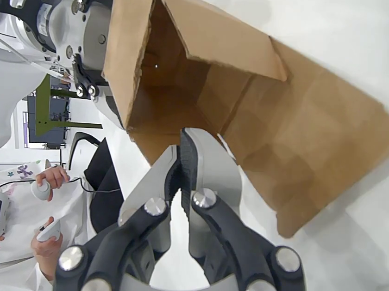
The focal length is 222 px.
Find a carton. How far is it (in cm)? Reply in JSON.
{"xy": [308, 126], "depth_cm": 12.0}
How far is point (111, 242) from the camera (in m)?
0.068
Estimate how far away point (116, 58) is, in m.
0.151
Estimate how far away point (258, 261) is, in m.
0.064
